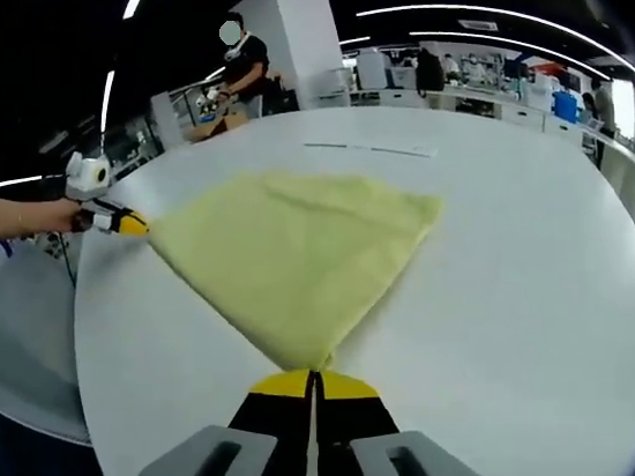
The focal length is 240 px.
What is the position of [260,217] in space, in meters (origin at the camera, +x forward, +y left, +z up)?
(0.272, 0.064, 0.023)

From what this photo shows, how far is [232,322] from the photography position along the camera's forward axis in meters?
0.165

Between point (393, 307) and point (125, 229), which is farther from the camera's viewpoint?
point (125, 229)

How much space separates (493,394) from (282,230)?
0.221 m

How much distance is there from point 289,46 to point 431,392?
3171mm

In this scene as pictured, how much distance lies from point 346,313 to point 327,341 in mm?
23

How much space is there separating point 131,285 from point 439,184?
403 millimetres

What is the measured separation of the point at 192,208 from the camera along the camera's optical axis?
1.166ft

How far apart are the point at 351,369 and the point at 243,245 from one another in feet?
0.525

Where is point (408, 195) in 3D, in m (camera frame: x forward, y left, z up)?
(0.259, -0.101, 0.048)

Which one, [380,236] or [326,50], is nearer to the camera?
[380,236]

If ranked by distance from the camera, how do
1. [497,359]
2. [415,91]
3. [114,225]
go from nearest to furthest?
1. [497,359]
2. [114,225]
3. [415,91]

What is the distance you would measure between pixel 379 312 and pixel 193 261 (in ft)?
0.637

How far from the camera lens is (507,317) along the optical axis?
0.398 ft

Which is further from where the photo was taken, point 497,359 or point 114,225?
point 114,225

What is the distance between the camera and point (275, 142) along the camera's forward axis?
630mm

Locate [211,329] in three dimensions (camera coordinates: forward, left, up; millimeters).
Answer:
(163, 80, -68)

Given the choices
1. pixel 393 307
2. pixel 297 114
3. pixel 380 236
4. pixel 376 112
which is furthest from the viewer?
pixel 297 114

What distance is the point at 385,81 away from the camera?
2.016 meters

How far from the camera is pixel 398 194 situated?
261 mm

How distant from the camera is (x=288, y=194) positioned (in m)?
0.303

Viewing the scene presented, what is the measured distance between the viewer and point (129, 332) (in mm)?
170

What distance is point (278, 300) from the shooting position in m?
0.169
